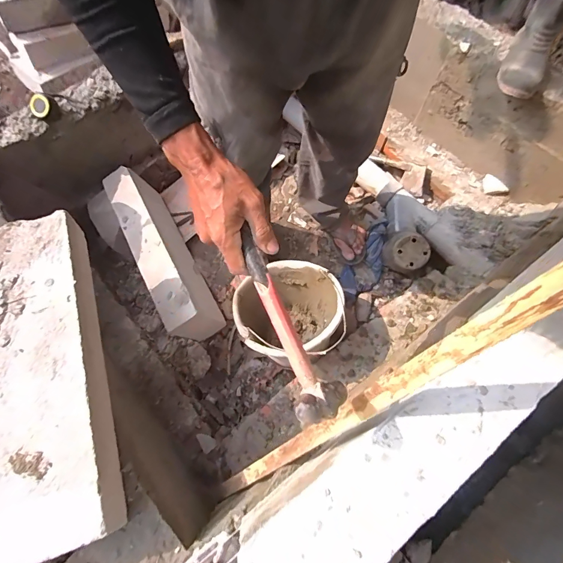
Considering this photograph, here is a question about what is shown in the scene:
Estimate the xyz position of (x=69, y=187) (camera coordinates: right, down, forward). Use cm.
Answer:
(-66.6, -29.5, 101.7)

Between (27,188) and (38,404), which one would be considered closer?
(38,404)

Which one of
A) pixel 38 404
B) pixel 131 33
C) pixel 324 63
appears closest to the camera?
pixel 131 33

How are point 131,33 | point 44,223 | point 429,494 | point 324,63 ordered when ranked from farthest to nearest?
point 44,223 > point 324,63 > point 429,494 > point 131,33

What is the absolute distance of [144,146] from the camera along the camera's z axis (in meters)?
1.055

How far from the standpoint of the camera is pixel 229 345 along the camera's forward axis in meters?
1.029

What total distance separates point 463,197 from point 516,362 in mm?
847

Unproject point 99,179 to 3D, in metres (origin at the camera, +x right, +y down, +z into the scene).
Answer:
(-0.592, -0.330, 1.057)

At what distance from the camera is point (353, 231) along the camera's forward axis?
108.6 cm

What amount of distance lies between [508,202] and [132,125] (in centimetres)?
118.7

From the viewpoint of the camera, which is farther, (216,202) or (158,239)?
(158,239)

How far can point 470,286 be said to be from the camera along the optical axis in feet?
3.381

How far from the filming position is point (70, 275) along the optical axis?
1.952ft

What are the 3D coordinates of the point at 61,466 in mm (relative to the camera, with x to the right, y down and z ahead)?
(-314, 263, 467)

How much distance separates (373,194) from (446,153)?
11.09 inches

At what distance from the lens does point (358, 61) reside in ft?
1.886

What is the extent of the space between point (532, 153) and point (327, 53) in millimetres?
780

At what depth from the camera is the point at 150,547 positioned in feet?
1.702

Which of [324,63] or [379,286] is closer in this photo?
[324,63]

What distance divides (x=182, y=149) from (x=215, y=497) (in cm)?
76.5

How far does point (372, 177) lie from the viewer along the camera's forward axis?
1162mm

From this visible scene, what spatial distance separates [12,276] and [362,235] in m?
0.919

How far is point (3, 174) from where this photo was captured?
853 mm
